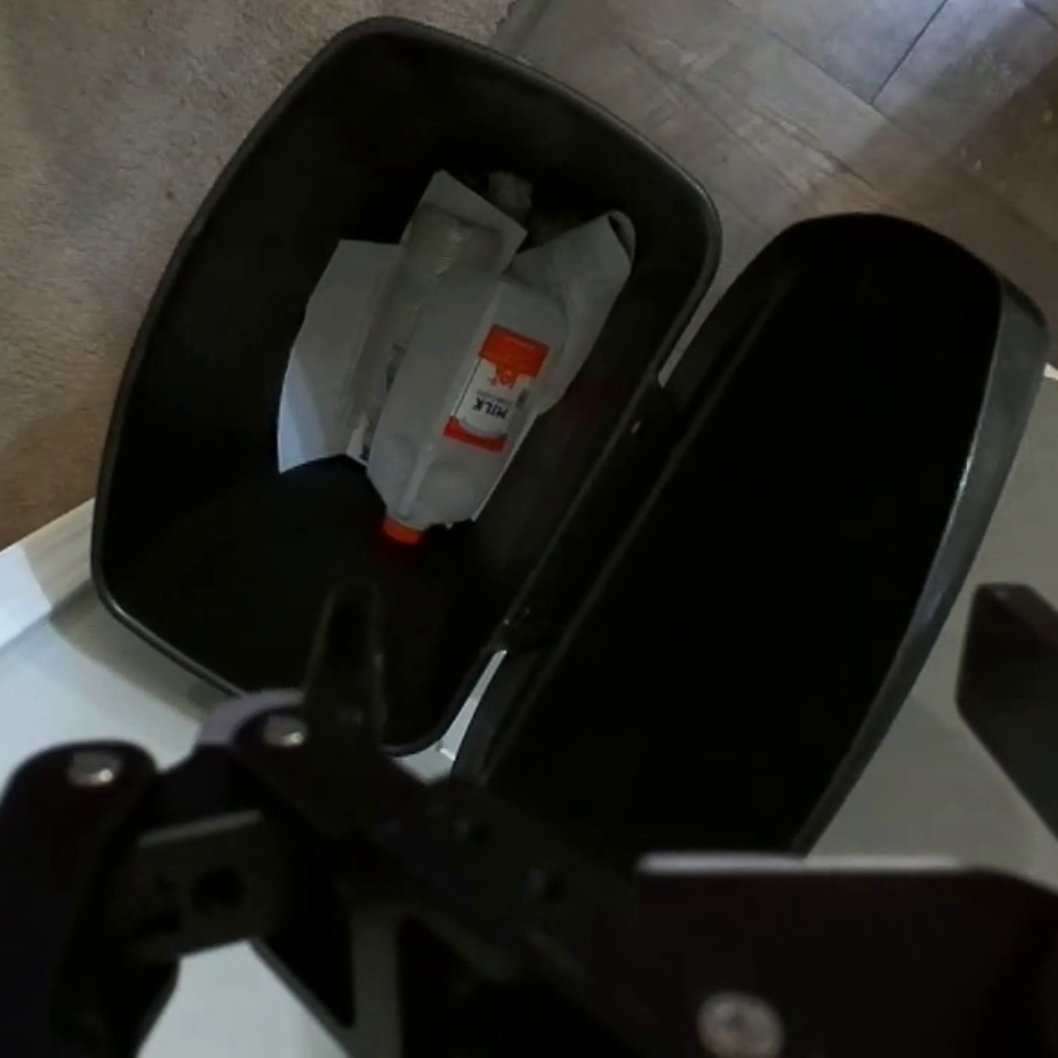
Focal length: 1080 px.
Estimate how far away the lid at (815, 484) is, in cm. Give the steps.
Physical size ≈ 28.7 cm
Opposite edges: (636, 851), (939, 234)
Apparent size = √((939 − 636)² + (851 − 234)²) = 687 px
Depth = focal length × physical size / apparent size = 1080 × 28.7 / 687 = 45.1 cm
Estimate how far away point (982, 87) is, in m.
1.07
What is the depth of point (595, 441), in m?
0.64
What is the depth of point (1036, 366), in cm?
34.2
